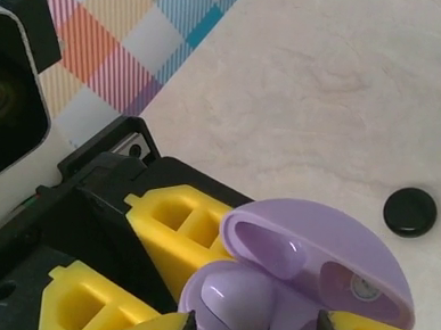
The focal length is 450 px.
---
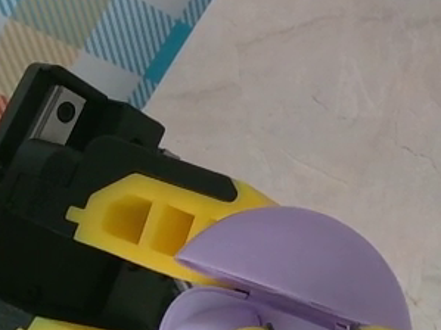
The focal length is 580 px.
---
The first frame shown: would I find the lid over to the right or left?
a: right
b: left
a
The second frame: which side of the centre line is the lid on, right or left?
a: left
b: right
b
